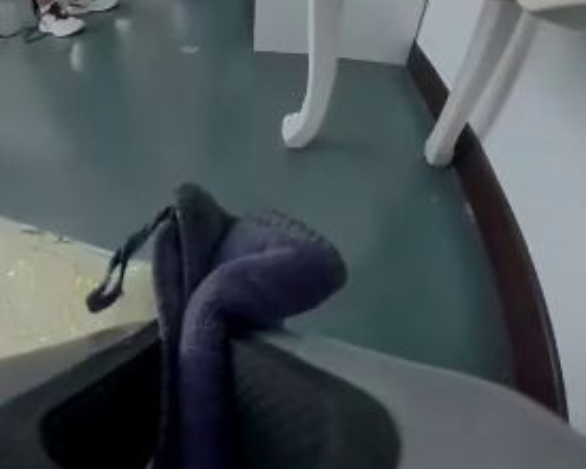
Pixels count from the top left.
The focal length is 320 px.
Judging from the image, how far is the spot at pixel (205, 357) from the dark purple cloth seen at (231, 265)? (in cm)

2.9

how far away is the spot at pixel (158, 5) from the spot at pixel (212, 220)
(in cm)

181.4

In this picture, how far from the camera is the dark purple cloth seen at (231, 265)? (in cm)

10.0

The spot at pixel (205, 357) is how far from the camera? (in cm)

9.3

how far away is the spot at pixel (58, 165) from the camera in this shot
(in cm)

64.5

If I'm looking through this camera, how far away is the spot at pixel (258, 303)? (in cm)

9.8

Tell me which of the spot at pixel (73, 288) and the spot at pixel (105, 141) is more distant from the lens.

spot at pixel (105, 141)

